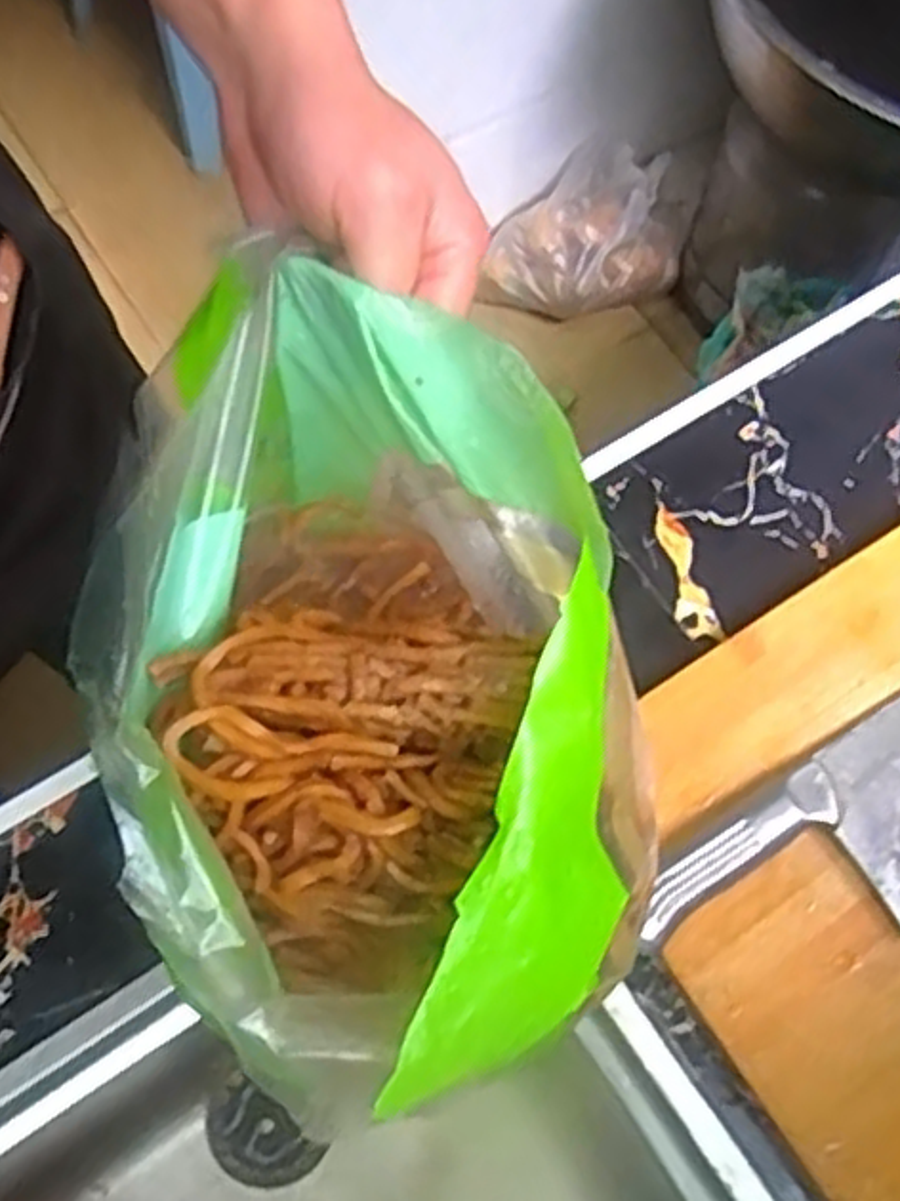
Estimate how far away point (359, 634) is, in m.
0.321
